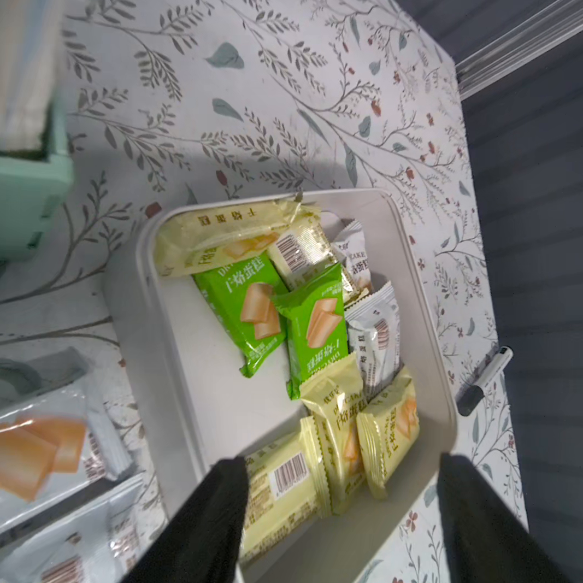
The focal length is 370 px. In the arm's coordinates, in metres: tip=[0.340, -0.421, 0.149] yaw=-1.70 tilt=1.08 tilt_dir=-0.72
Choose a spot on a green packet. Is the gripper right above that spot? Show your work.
Green packet: pixel (311, 309)
Spot straight below the gripper: (190, 452)
Error right in the image ≈ 0.066 m
Error up in the image ≈ 0.067 m
Image right, in the arm's axes = (cos(yaw), sin(yaw)) = (cos(-1.70), sin(-1.70)) = (-0.129, -0.992)
Image up, in the arm's axes = (-sin(yaw), cos(yaw)) = (0.992, -0.129)
Move = error right · image right + error up · image up = 0.066 · (-0.129, -0.992) + 0.067 · (0.992, -0.129) = (0.058, -0.074) m
Target = tip + move = (0.340, -0.421) + (0.058, -0.074) = (0.398, -0.495) m
Length of the move = √(0.058² + (-0.074)²) = 0.094 m
Lined up (within 0.02 m)? 0.094 ≥ 0.02, so no
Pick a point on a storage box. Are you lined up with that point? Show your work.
Storage box: pixel (212, 413)
Spot straight below the gripper: (190, 452)
Error right in the image ≈ 0.032 m
Error up in the image ≈ 0.013 m
Image right, in the arm's axes = (cos(yaw), sin(yaw)) = (cos(-1.70), sin(-1.70)) = (-0.129, -0.992)
Image up, in the arm's axes = (-sin(yaw), cos(yaw)) = (0.992, -0.129)
Move = error right · image right + error up · image up = 0.032 · (-0.129, -0.992) + 0.013 · (0.992, -0.129) = (0.009, -0.033) m
Target = tip + move = (0.340, -0.421) + (0.009, -0.033) = (0.349, -0.454) m
Length of the move = √(0.009² + (-0.033)²) = 0.034 m
Lined up (within 0.02 m)? 0.034 ≥ 0.02, so no
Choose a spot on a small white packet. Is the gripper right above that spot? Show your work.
Small white packet: pixel (372, 318)
Spot straight below the gripper: (190, 452)
Error right in the image ≈ 0.126 m
Error up in the image ≈ 0.072 m
Image right, in the arm's axes = (cos(yaw), sin(yaw)) = (cos(-1.70), sin(-1.70)) = (-0.129, -0.992)
Image up, in the arm's axes = (-sin(yaw), cos(yaw)) = (0.992, -0.129)
Move = error right · image right + error up · image up = 0.126 · (-0.129, -0.992) + 0.072 · (0.992, -0.129) = (0.055, -0.134) m
Target = tip + move = (0.340, -0.421) + (0.055, -0.134) = (0.395, -0.555) m
Length of the move = √(0.055² + (-0.134)²) = 0.145 m
Lined up (within 0.02 m)? 0.145 ≥ 0.02, so no
